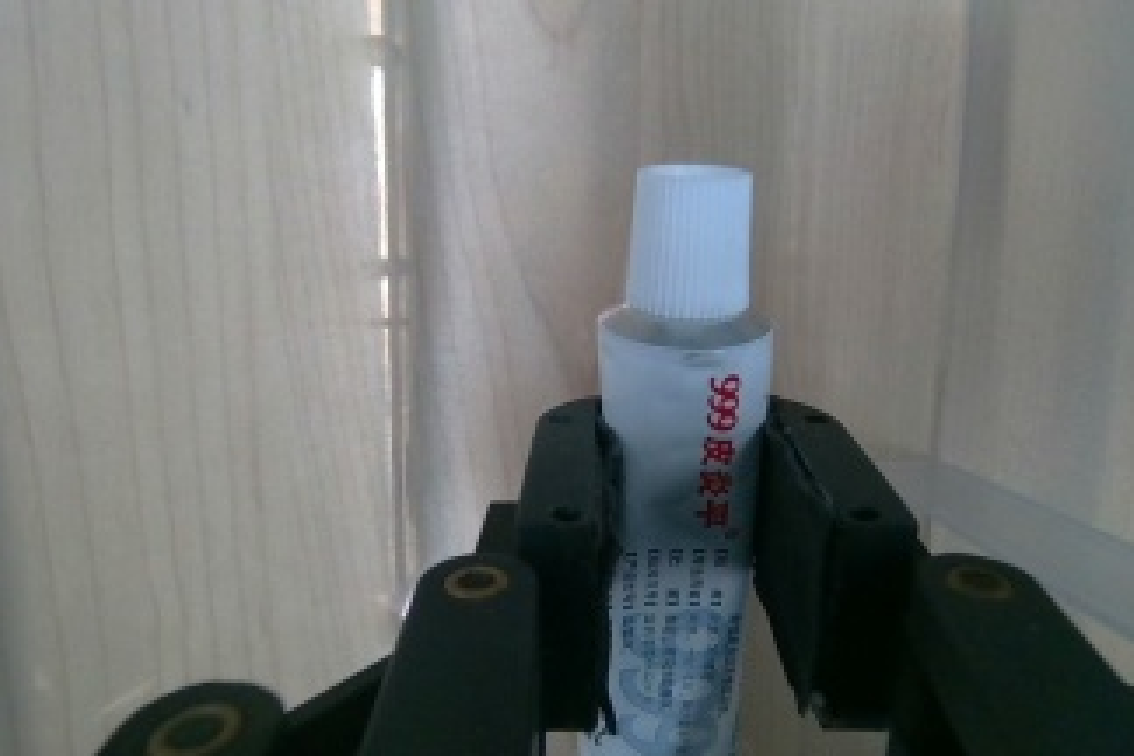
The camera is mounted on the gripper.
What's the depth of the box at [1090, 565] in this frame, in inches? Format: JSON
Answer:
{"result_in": 5.7}
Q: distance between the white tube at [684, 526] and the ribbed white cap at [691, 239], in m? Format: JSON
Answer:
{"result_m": 0.034}
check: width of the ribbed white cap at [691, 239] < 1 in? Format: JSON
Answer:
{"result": true}
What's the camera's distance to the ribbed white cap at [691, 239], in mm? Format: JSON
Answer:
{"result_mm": 89}
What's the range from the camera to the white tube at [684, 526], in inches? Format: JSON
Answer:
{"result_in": 3.7}
